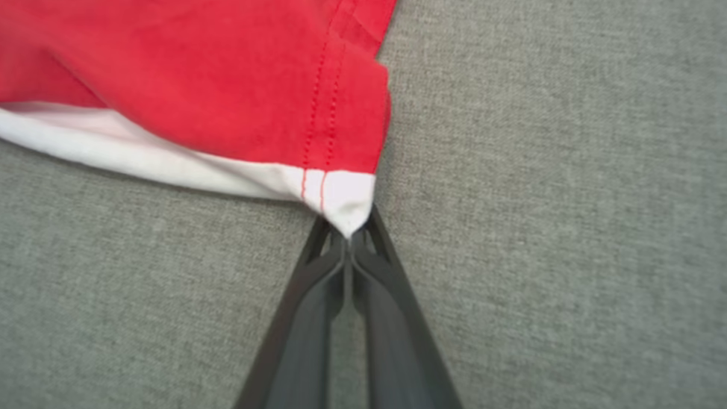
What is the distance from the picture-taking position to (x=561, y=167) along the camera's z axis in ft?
0.337

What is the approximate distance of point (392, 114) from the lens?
0.111 metres

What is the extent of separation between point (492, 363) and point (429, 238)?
0.032 metres

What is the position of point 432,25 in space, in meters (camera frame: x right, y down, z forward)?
(0.023, -0.060, 0.121)

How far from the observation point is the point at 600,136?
10.5 cm

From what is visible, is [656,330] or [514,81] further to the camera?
[514,81]

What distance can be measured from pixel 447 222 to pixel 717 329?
0.065m

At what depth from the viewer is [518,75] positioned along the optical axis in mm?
112

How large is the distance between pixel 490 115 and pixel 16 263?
0.514 ft

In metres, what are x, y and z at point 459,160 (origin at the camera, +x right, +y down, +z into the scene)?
(0.027, -0.012, 0.105)

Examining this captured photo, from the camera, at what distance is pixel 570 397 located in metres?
0.089

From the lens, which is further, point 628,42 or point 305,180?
point 628,42

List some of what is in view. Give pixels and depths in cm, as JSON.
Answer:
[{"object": "red shorts", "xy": [154, 22], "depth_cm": 12.1}]

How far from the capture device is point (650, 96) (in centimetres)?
10.8

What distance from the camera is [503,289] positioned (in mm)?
95

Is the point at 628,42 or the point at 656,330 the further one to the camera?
the point at 628,42

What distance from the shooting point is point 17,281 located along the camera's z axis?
0.109 metres

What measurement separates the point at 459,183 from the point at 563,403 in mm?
56
